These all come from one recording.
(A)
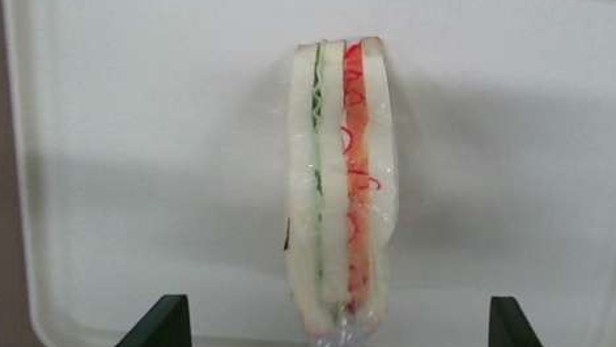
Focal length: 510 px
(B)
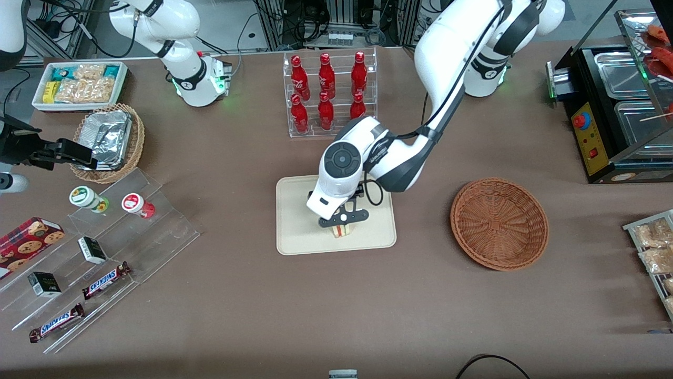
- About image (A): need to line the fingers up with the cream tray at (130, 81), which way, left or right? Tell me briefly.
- Looks like left.
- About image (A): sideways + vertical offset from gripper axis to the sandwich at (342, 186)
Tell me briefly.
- Move the gripper 0.6 centimetres to the left and 1.9 centimetres up.
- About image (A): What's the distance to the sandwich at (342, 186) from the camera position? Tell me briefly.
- Estimated at 23.4 centimetres.
